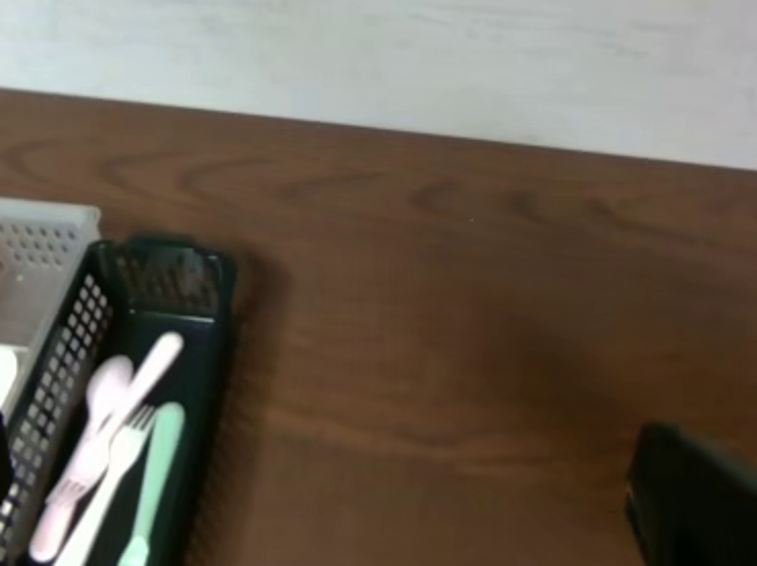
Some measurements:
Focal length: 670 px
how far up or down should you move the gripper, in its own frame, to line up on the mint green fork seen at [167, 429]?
down by 11.3 in
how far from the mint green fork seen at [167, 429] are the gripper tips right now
17.6 in
